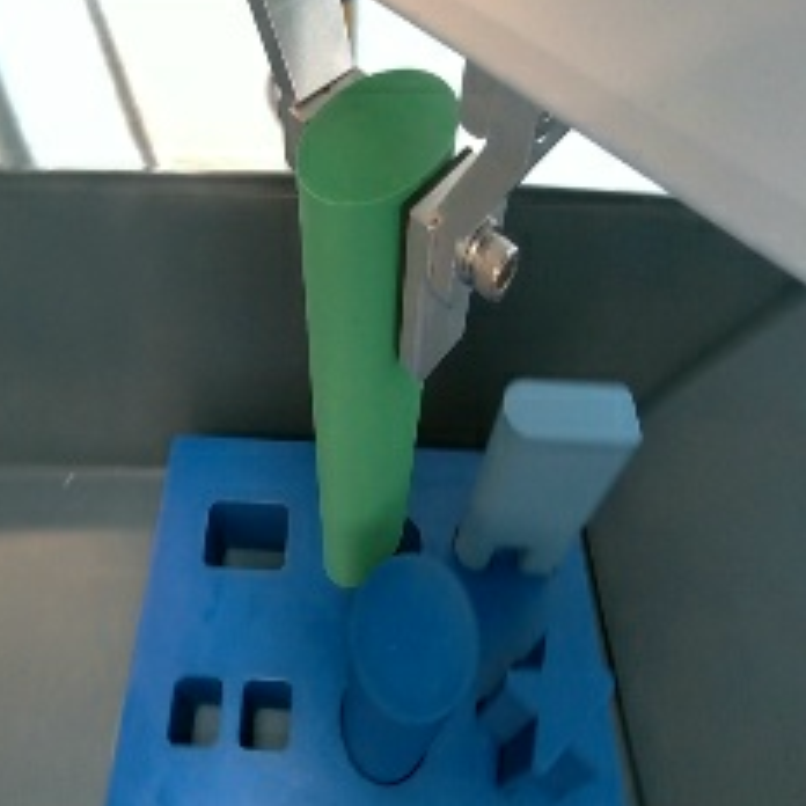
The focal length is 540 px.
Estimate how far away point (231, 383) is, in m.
0.330
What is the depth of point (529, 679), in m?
0.215
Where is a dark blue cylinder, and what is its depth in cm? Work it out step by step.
Position in the image: (411, 623)
Edges: (352, 666), (474, 675)
Apparent size = sqrt((474 - 352)^2 + (675 - 666)^2) = 122 px
Real size ≈ 3.7 cm
Distance = focal length * real size / apparent size = 540 * 3.7 / 122 = 16.4 cm
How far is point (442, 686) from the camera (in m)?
0.164
